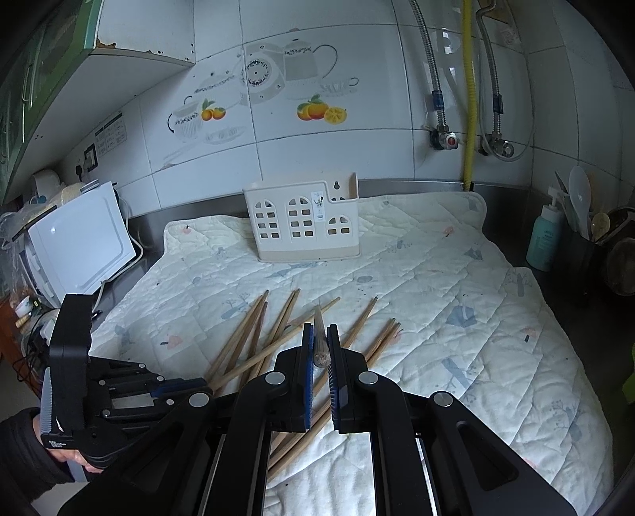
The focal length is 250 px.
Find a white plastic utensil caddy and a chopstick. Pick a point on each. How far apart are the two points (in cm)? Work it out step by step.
White plastic utensil caddy: pixel (298, 221), depth ≈ 40.3 cm
Chopstick: pixel (294, 330), depth ≈ 29.0 cm
Gap across the image ≈ 15.5 cm
Depth gap = 40.3 - 29.0 = 11.3 cm
Distance = sqrt(gap across the image^2 + depth gap^2) = sqrt(15.5^2 + 11.3^2) = 19.2 cm
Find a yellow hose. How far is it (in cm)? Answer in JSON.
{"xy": [472, 117], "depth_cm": 34.2}
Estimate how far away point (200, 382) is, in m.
0.205
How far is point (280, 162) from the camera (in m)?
0.487
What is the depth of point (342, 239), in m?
0.417
